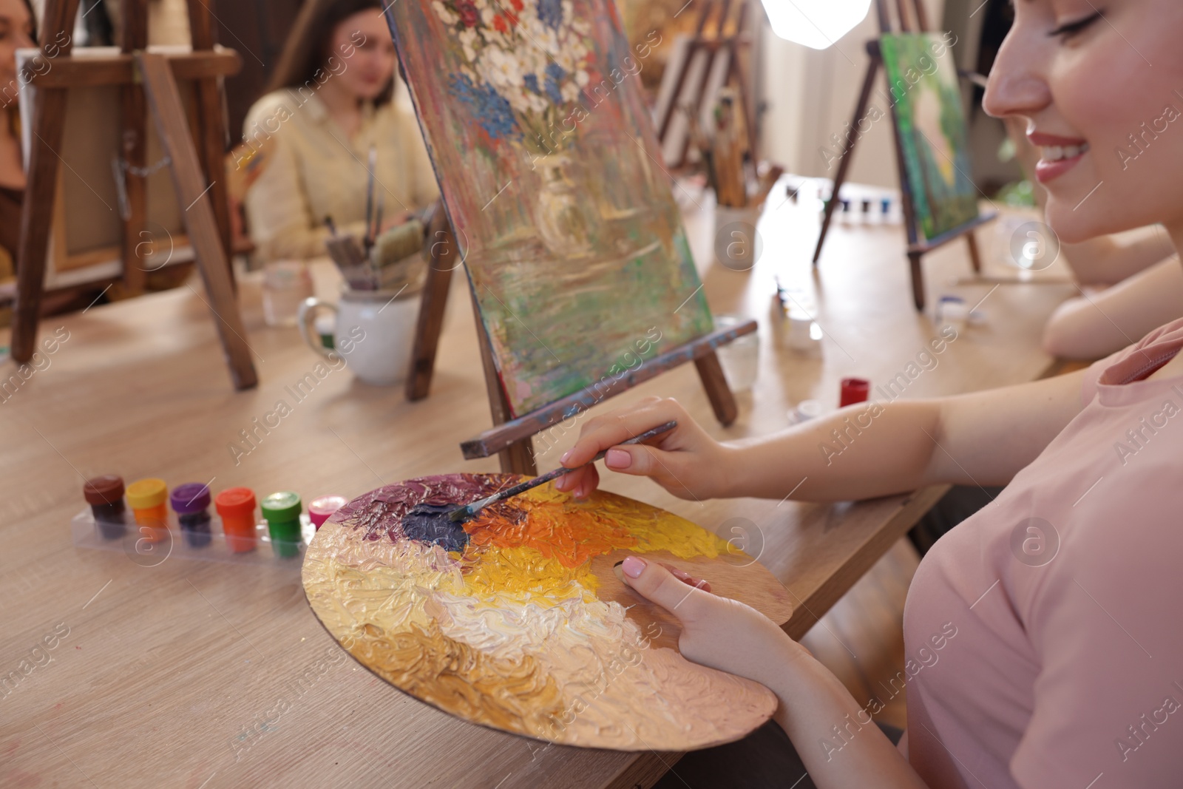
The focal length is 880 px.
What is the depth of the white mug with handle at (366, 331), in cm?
136.1
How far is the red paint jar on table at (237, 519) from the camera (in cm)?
93.9
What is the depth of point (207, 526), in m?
0.947
